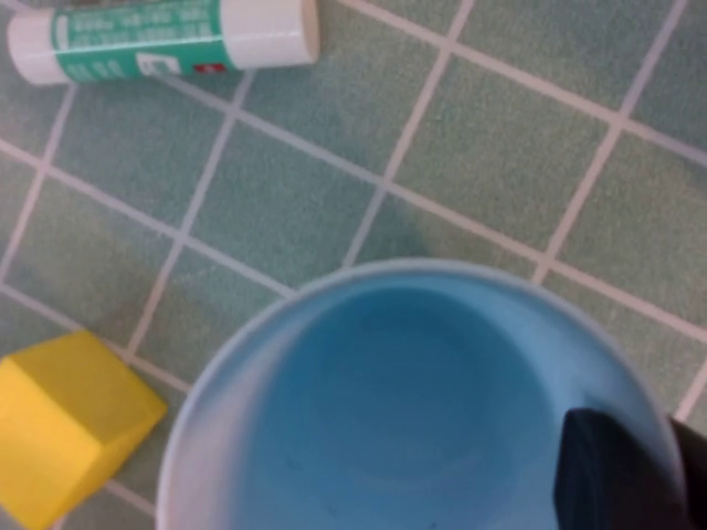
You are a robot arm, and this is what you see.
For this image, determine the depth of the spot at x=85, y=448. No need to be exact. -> ~7 inches
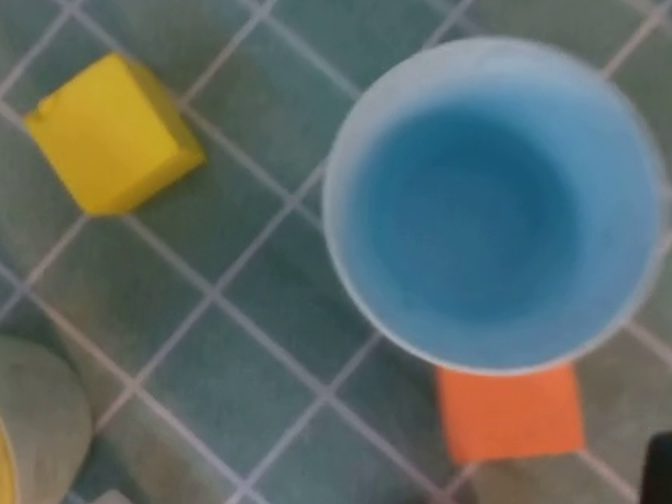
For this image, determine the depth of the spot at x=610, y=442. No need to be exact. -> ~12 inches
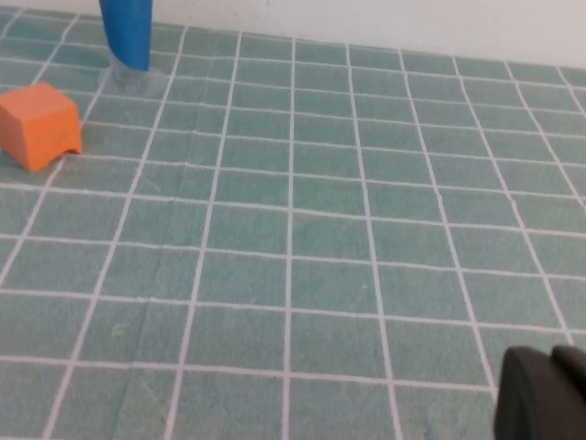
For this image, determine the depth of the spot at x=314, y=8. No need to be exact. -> ~21 inches
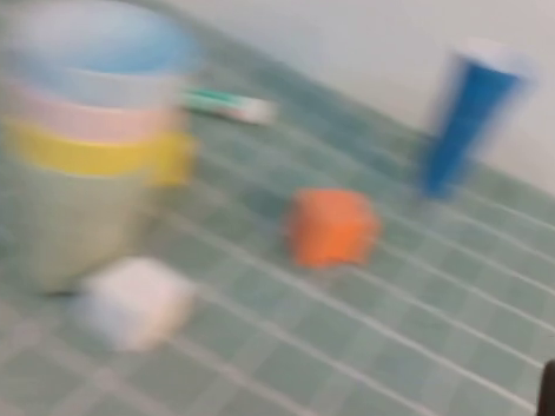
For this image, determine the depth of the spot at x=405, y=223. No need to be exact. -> ~19 inches
